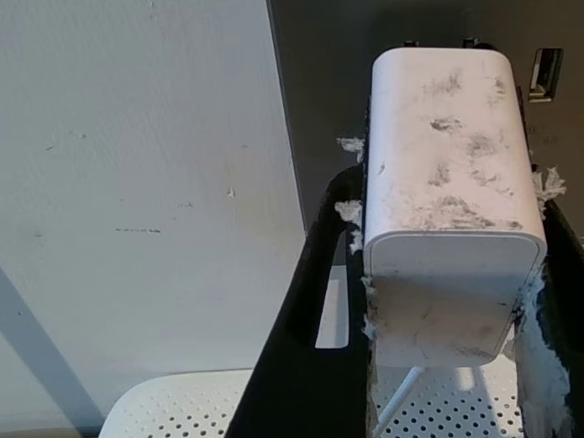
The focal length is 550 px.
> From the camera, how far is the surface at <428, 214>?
8.3cm
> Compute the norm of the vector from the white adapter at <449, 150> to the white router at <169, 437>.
15.7cm
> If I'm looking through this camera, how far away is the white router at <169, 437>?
20.0cm
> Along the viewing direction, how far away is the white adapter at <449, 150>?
9.0cm
